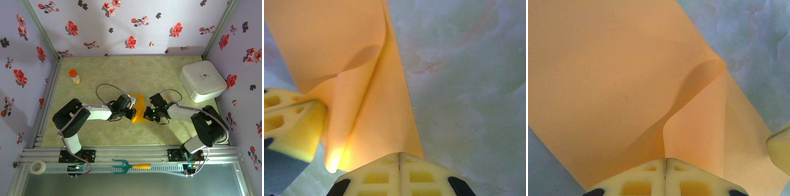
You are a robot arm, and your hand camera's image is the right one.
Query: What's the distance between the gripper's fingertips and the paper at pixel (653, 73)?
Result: roughly 43 millimeters
